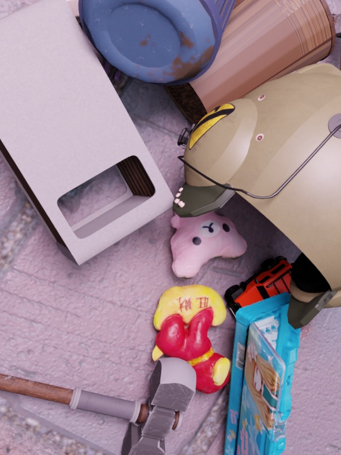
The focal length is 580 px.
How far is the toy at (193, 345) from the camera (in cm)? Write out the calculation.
Edge pixels: (200, 284), (200, 392)
Actual span: about 12.8 cm
Span in the image = 392 - 284 = 108 px
Depth = focal length * actual span / span in the image = 580 * 12.8 / 108 = 68.7 cm
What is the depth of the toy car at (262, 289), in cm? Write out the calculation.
Edge pixels: (224, 297), (292, 267)
Actual span: about 9.3 cm
Span in the image = sqrt((292 - 224)^2 + (297 - 267)^2) = 74 px
Depth = focal length * actual span / span in the image = 580 * 9.3 / 74 = 72.9 cm
